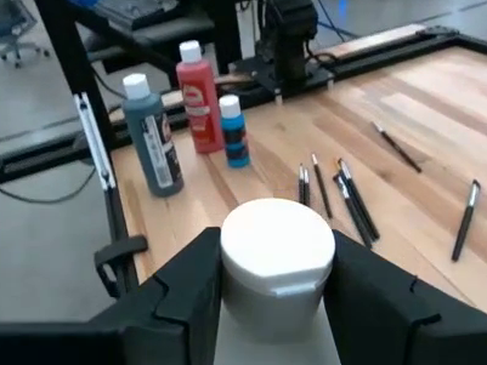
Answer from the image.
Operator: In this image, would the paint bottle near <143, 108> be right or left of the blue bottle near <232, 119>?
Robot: left
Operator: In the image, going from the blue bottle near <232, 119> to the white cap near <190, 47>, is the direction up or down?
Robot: up
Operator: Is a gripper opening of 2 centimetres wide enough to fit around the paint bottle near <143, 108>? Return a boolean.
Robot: false
